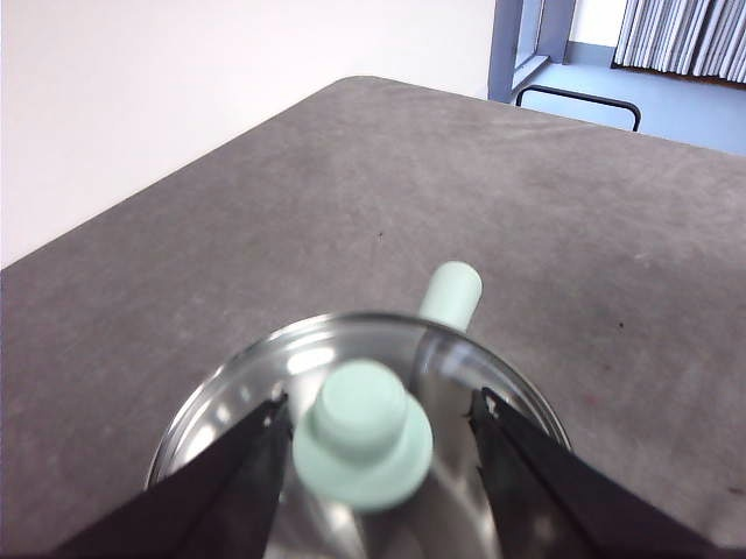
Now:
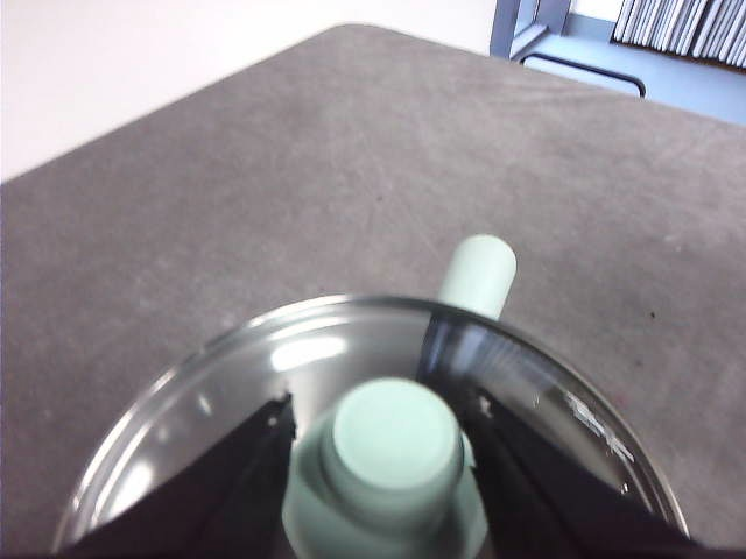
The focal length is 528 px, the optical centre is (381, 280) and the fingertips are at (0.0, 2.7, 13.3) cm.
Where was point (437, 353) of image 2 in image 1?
[413, 358]
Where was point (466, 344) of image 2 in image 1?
[431, 347]
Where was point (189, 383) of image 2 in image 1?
[217, 392]
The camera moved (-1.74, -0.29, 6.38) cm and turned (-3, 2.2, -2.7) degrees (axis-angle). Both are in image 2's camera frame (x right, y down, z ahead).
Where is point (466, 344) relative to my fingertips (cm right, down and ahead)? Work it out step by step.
In image 1: (431, 347)
Lens distortion: small
With the camera's turn undone = (431, 347) rotated by (3, -2.2, 2.7) degrees = (408, 321)
Parallax in x = 408 - 466 = -58 px
Pixels from centre = 408 - 381 = 27 px
Depth = (focal length * move right - pixels from centre * move ahead) / parallax = (528 * (-1.74) - 27 * 6.38) / (-58) = (-918.72 - 172.26) / (-58) = -1090.98 / (-58) = 18.8 cm
Right of the camera = (x - centre x) * depth / focal length = (466 - 381) * 18.8 / 528 = 3.0 cm
Down from the camera = (y - centre y) * depth / focal length = (344 - 280) * 18.8 / 528 = 2.3 cm
From the fingertips = (right, down, depth) - fingertips = (3.0, 2.3, 18.8) - (0.0, 2.7, 13.3) = (3.0, -0.4, 5.5) cm
Between the fingers? no
